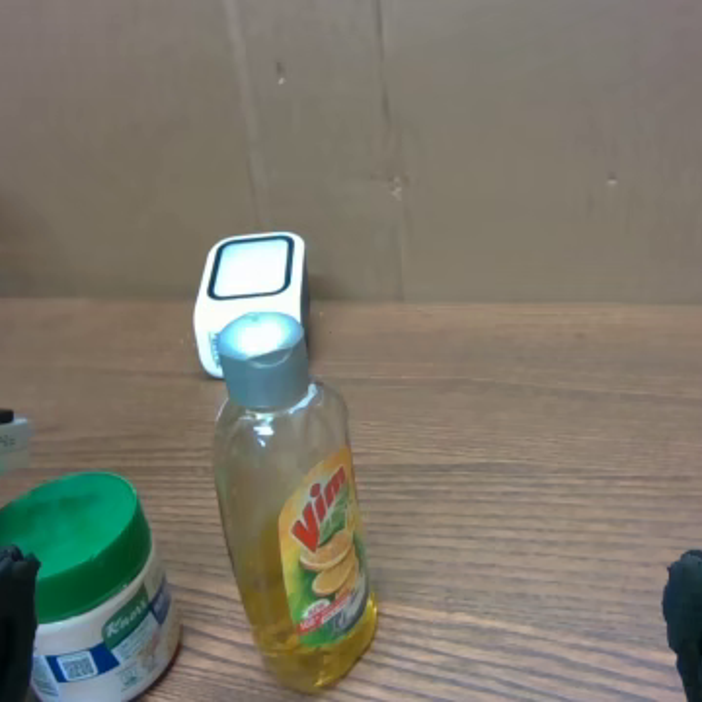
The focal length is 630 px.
Operator: Left or right of the claw is the bottle @ (295,535)? Format: JSON
Robot: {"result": "left"}
Operator: Left or right of the claw is the green-lidded jar @ (108,632)? Format: JSON
Robot: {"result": "left"}
Operator: wrist camera vertical offset from the gripper's centerline to the green-lidded jar @ (108,632)
Give it in inches. Format: JSON Use signs: + is up.
Robot: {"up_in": -5.4}
Operator: Ignoring left-right and up-down, how far ahead of the fingers along the approach axis is the green-lidded jar @ (108,632) in inches? Format: JSON
Robot: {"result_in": 4.3}
Operator: How far must the jaws travel forward to reach the level of the bottle @ (295,535) in inches? Format: JSON
Robot: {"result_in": 4.4}
